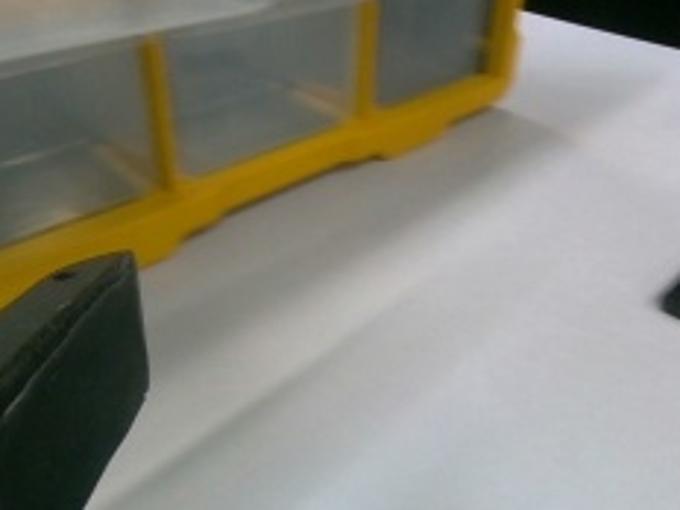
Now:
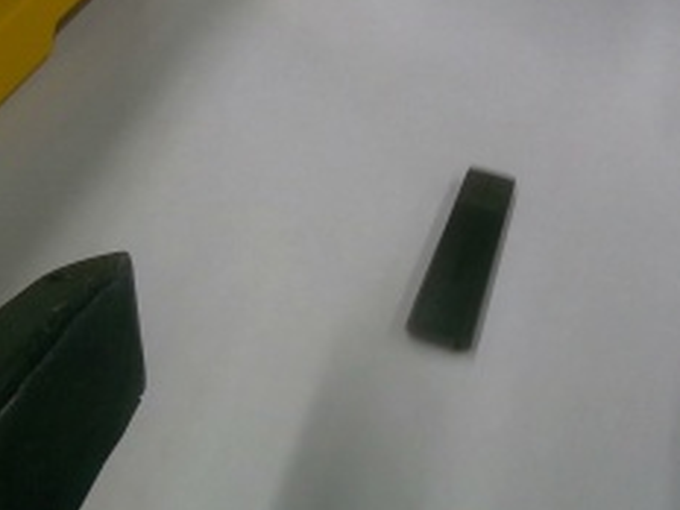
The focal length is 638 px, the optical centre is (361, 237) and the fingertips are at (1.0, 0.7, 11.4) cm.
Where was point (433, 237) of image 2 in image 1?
out of view
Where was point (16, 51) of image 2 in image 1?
[427, 126]
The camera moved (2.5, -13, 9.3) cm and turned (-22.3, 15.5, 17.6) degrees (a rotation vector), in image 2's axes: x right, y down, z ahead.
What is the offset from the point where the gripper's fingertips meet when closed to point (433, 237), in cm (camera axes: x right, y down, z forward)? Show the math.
Same point in image 1: out of view, so can't triangulate
Estimated depth ≈ 19.7 cm
Right of the camera = (x - centre x) · depth / focal length = (433 - 361) · 19.7 / 638 = 2.2 cm
Down from the camera = (y - centre y) · depth / focal length = (237 - 237) · 19.7 / 638 = 0.0 cm
From the fingertips = (right, down, depth) - fingertips = (2.2, 0.0, 19.7) - (1.0, 0.7, 11.4) = (1.2, -0.7, 8.3) cm
Is that point where the fingertips would close? no
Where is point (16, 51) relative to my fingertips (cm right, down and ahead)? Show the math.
Same point in image 1: (427, 126)
Lens distortion: small
Without the rotation = (427, 126) rotated by (22.3, -15.5, -17.6) degrees = (163, -156)
Shift in y = -156 - 51 = -207 px
Pixels from centre = -156 - 237 = -393 px
Depth = (focal length · move down - pixels from centre · move ahead) / shift = (638 · (-13) - (-393) · 9.3) / (-207) = (-8294 - (-3654.9)) / (-207) = -4639.1 / (-207) = 22.4 cm
Right of the camera = (x - centre x) · depth / focal length = (16 - 361) · 22.4 / 638 = -12.1 cm
Down from the camera = (y - centre y) · depth / focal length = (51 - 237) · 22.4 / 638 = -6.5 cm
From the fingertips = (right, down, depth) - fingertips = (-12.1, -6.5, 22.4) - (1.0, 0.7, 11.4) = (-13.1, -7.2, 11.0) cm
Is that point where the fingertips would close? no
